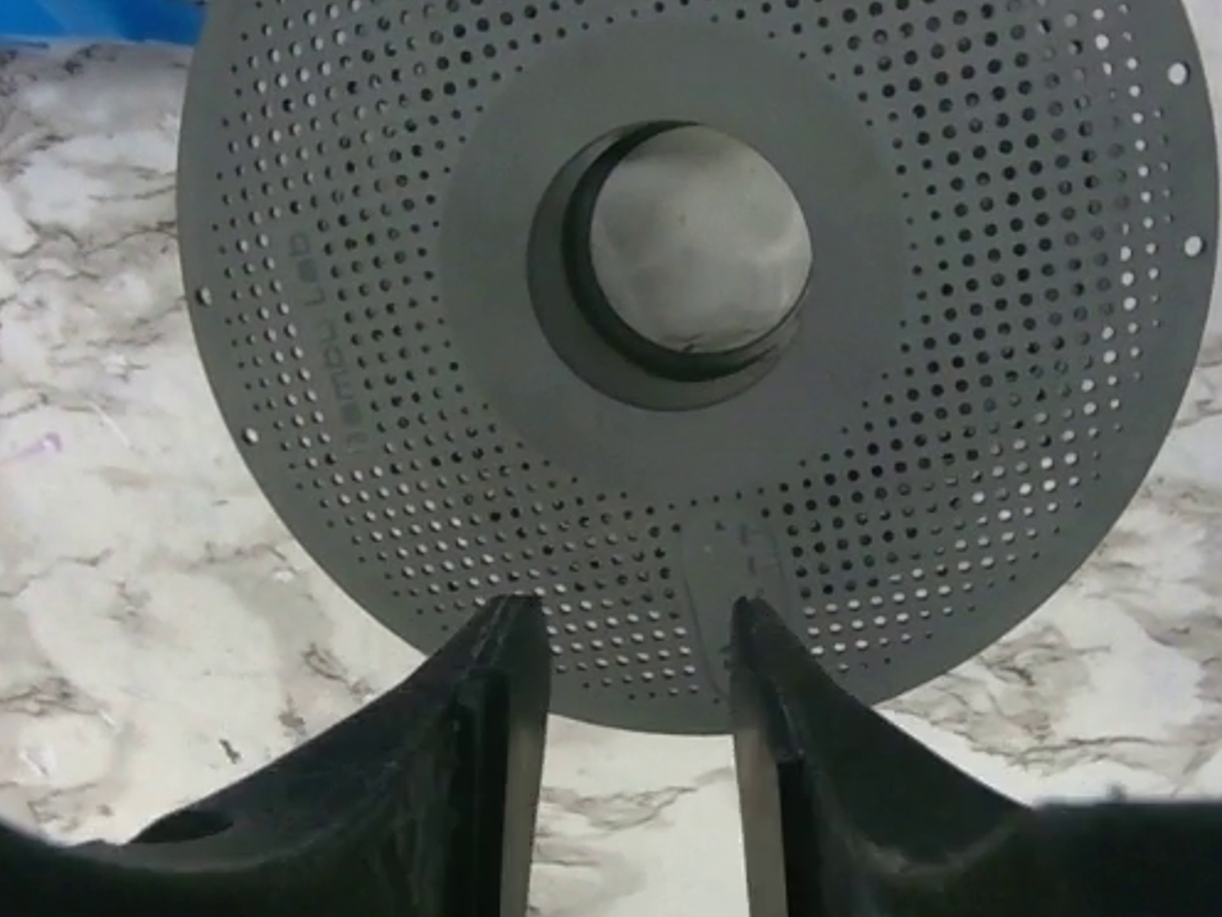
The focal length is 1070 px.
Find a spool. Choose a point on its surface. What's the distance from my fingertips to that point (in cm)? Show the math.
Where the fingertips would meet: pixel (636, 621), depth: about 14.9 cm
Spool: pixel (363, 255), depth: about 21.0 cm
Ahead = object depth - fingertip depth = 21.0 - 14.9 = 6.1 cm
Right of the fingertips: about -5.6 cm
Down from the fingertips: about -6.4 cm
Total distance = sqrt(ahead^2 + right^2 + down^2) = sqrt(6.1^2 + (-5.6)^2 + (-6.4)^2) = 10.5 cm
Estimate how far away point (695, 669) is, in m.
0.229
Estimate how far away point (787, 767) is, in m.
0.096
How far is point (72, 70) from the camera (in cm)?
27.3
